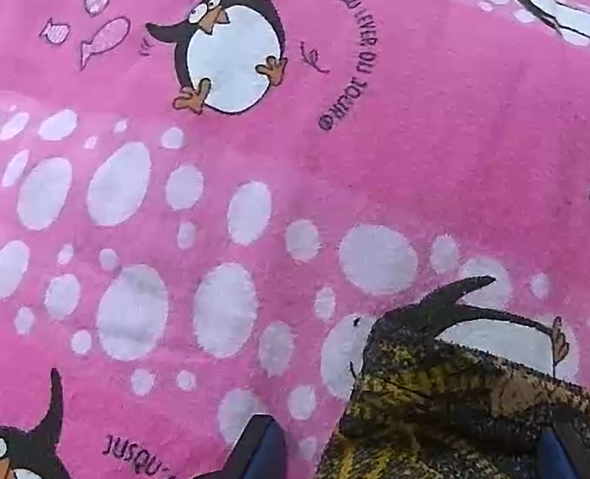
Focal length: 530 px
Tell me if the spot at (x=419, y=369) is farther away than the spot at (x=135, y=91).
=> no
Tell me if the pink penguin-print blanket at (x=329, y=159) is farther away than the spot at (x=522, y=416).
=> yes
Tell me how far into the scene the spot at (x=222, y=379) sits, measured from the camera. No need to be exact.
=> The spot at (x=222, y=379) sits about 110mm away.
